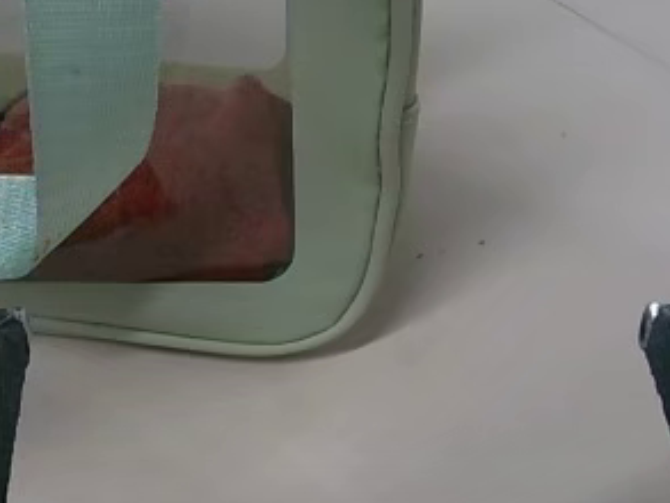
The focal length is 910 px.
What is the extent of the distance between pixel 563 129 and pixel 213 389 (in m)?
0.139

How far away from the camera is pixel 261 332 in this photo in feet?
0.718

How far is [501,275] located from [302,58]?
0.089m

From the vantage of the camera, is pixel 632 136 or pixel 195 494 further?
pixel 632 136

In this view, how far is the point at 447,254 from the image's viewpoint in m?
0.239

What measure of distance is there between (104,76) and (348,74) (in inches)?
1.88

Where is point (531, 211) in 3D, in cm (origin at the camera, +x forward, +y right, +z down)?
(25.3, 5.3, -1.1)

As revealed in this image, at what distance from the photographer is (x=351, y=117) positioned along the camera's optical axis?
18.6cm

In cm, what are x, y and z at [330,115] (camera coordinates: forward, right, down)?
(18.5, -0.1, -2.8)

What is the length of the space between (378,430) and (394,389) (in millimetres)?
11

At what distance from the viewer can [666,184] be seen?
0.267 m

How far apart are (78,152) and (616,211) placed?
0.151 meters

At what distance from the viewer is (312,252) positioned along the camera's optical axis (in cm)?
21.1

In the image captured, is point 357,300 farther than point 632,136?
No

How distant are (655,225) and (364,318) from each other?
0.089 m

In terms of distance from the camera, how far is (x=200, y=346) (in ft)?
0.706

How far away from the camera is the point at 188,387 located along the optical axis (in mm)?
210

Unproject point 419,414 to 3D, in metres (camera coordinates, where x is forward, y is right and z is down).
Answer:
(0.209, 0.019, 0.037)

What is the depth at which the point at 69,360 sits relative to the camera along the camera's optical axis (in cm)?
21.0

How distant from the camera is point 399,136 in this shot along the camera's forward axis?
0.188 m
